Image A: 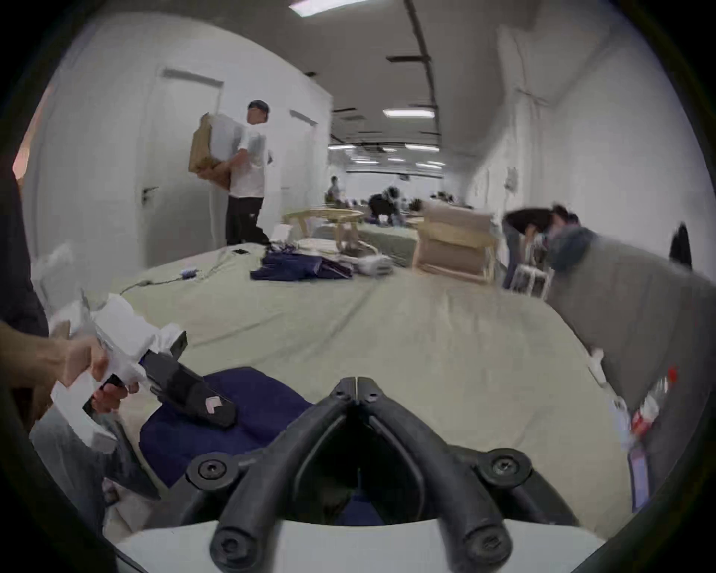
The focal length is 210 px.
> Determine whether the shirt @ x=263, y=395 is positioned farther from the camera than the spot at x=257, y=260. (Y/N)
N
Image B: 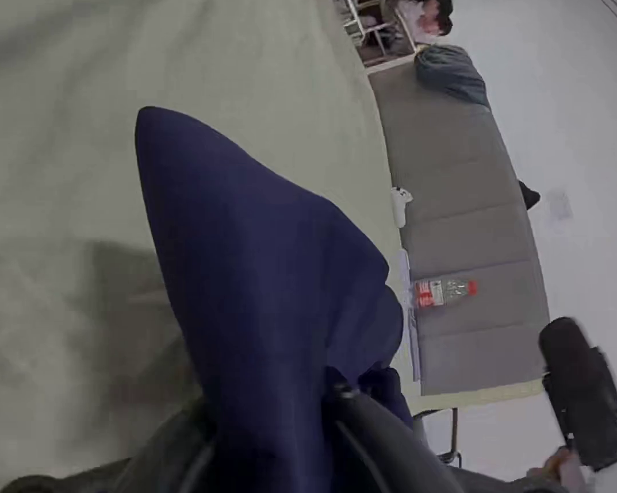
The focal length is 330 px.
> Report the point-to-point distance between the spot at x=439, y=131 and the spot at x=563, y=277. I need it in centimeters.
150
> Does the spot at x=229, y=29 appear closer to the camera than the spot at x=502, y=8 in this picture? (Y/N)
Y
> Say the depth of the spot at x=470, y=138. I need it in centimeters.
89
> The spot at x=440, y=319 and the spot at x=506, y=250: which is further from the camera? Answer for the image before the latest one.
spot at x=506, y=250
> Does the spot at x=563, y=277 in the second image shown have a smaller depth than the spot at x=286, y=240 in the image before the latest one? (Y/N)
N
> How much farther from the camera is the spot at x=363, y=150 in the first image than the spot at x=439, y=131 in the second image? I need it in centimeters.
588
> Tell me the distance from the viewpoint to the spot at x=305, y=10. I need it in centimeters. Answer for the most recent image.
47
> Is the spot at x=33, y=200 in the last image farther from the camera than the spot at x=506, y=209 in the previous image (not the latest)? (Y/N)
N
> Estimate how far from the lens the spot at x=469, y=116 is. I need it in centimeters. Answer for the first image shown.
518
